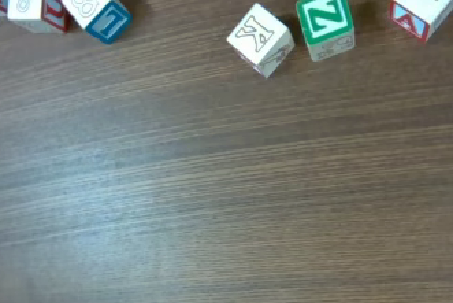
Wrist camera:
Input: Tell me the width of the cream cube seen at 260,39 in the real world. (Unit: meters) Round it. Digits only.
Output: 0.04
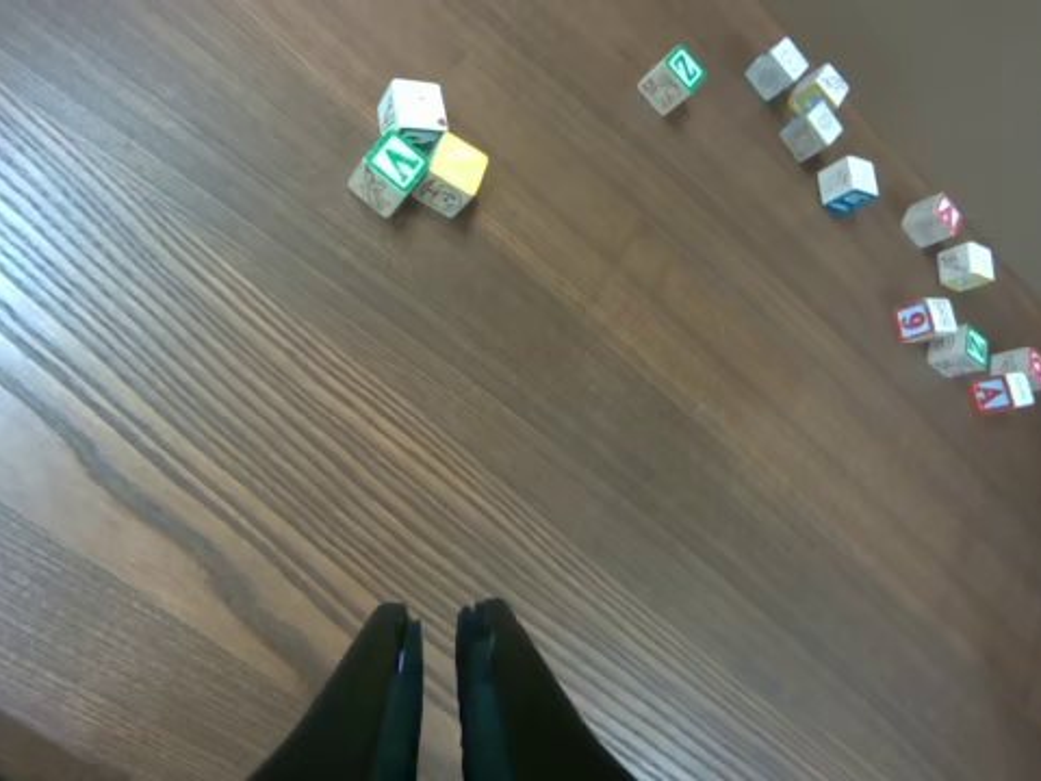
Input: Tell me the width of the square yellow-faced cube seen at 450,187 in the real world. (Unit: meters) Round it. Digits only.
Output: 0.03
